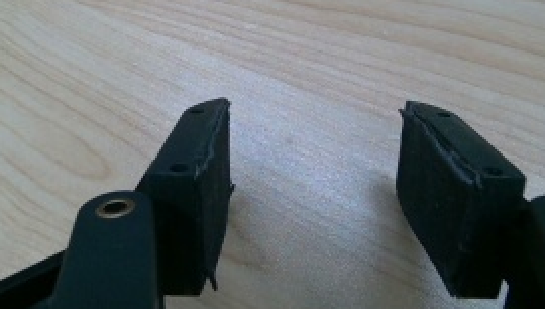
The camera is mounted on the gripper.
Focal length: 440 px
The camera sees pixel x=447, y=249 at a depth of 0.079 m.
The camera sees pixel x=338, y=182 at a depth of 0.114 m.
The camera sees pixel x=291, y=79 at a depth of 0.130 m.
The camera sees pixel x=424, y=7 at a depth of 0.141 m.
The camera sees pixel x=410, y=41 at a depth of 0.135 m.
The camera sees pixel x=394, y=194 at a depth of 0.112 m.
